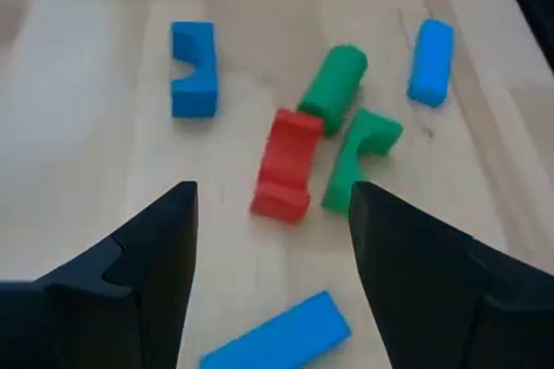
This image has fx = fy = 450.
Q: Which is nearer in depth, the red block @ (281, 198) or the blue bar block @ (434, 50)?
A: the red block
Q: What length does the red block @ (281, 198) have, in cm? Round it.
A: 6 cm
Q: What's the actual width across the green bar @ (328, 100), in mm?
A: 28 mm
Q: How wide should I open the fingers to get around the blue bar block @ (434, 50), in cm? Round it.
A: 3 cm
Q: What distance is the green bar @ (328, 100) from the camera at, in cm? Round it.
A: 28 cm
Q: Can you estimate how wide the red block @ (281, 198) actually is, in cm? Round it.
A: 3 cm
